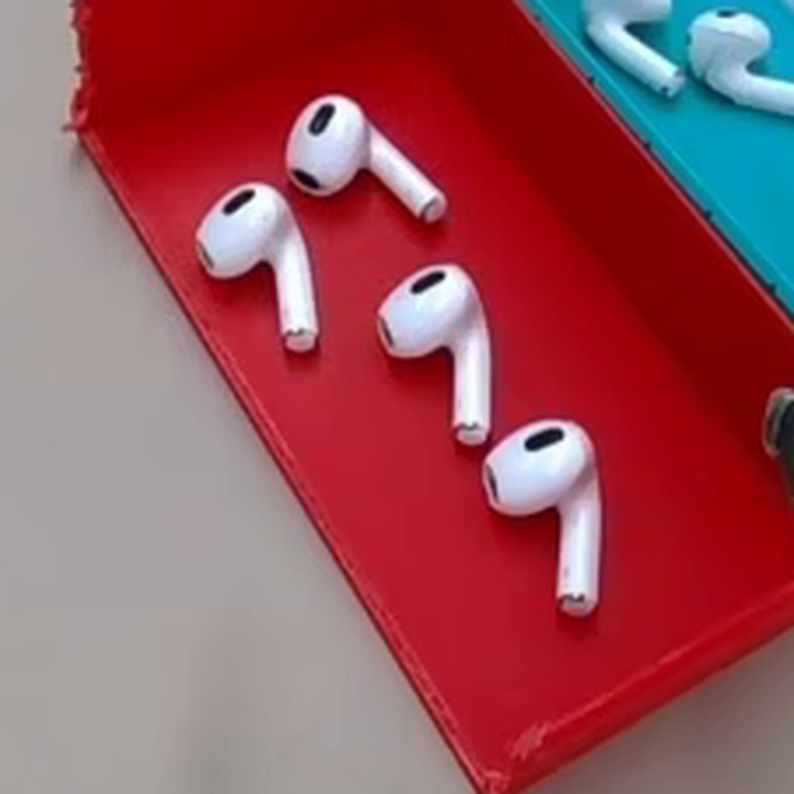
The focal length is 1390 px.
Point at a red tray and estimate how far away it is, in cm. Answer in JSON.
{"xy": [638, 330], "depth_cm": 24.6}
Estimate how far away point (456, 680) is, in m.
0.210
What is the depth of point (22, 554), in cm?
21.7
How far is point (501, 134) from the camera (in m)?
0.267
